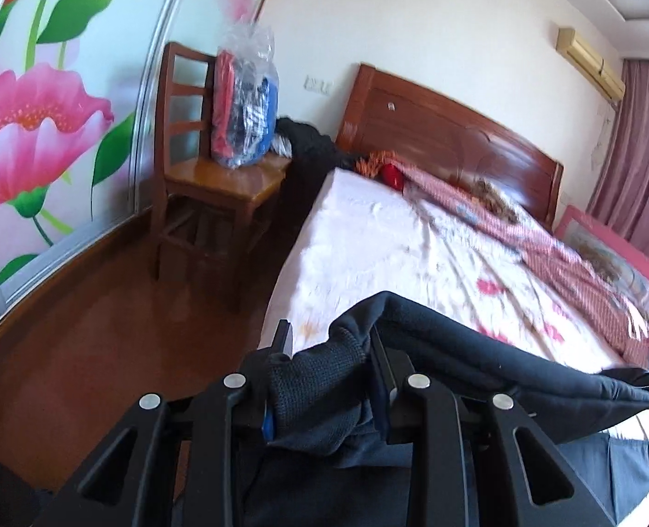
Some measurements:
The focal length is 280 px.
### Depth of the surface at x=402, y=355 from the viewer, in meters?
0.092 m.

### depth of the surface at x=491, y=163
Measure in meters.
1.657 m.

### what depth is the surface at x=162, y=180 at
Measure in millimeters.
753 mm.

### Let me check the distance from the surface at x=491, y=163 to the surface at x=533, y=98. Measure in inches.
28.6 in.

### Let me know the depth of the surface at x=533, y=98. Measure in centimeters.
143.6 cm.

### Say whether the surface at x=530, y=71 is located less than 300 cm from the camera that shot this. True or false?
True.

